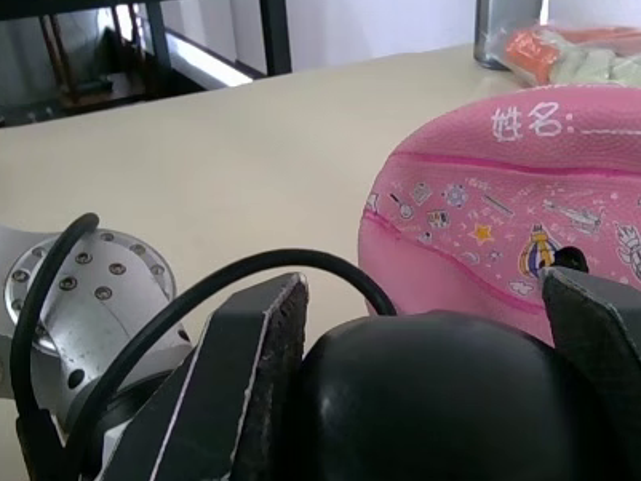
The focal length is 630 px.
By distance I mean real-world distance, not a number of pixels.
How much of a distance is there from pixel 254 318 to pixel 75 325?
6.09 inches

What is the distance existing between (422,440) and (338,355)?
1.6cm

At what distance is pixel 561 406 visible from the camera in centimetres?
6.8

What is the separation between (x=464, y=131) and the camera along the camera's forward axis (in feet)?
0.86

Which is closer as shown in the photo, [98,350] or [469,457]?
[469,457]

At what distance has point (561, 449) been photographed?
0.209 ft

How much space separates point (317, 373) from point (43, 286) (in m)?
0.16

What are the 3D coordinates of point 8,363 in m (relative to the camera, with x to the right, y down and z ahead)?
(-0.105, 0.042, 0.218)

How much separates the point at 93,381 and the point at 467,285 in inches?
5.48

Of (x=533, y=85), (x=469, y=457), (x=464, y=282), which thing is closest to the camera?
(x=469, y=457)

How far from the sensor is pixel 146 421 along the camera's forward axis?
0.211 feet

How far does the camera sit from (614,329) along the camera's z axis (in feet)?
0.23

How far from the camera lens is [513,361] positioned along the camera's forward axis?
73 millimetres

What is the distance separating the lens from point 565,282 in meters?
0.09

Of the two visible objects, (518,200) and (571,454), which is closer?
(571,454)

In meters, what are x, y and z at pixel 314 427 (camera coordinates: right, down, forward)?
(-0.001, 0.021, 0.070)

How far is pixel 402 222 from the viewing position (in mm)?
264

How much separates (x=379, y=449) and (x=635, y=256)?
0.20m

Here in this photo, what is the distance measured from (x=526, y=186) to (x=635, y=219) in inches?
1.78

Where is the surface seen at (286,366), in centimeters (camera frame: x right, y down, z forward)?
(-0.4, 1.6, 7.8)

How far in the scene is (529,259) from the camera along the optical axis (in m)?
0.25

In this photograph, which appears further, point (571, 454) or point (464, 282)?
point (464, 282)

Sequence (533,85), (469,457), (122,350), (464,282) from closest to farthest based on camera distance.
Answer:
1. (469,457)
2. (122,350)
3. (464,282)
4. (533,85)
